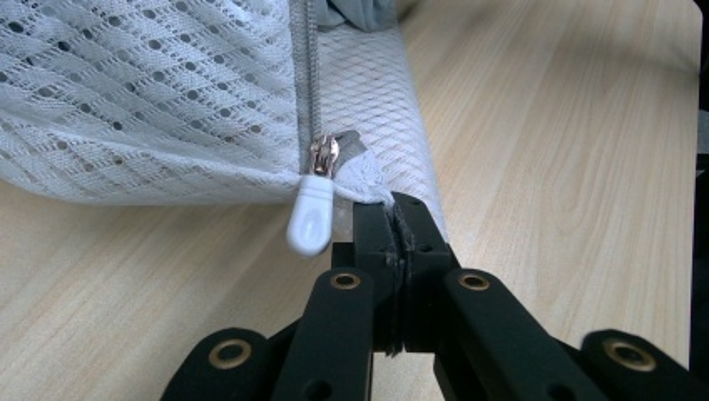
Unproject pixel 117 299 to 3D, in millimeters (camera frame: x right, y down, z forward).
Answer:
(-74, 31, 112)

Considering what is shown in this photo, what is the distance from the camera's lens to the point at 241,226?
5.20 inches

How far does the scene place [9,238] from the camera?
11.2cm

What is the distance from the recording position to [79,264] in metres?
0.114

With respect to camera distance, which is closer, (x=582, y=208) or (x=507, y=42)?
(x=582, y=208)

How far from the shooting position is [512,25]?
9.11 inches

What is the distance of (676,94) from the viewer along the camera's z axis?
24.6 centimetres

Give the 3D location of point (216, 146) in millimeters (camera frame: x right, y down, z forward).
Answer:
(-30, -12, 79)

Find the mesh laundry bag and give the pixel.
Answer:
[151,101]

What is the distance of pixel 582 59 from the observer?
0.236m

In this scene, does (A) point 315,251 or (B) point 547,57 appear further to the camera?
(B) point 547,57

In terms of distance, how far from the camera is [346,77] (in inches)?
6.66

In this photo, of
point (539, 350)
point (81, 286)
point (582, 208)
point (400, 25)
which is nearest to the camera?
point (539, 350)

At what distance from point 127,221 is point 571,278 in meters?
0.178

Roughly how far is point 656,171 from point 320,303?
230mm

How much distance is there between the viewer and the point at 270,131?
3.13 inches

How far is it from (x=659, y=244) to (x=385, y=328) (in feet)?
0.588

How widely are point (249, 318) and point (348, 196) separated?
0.060 metres
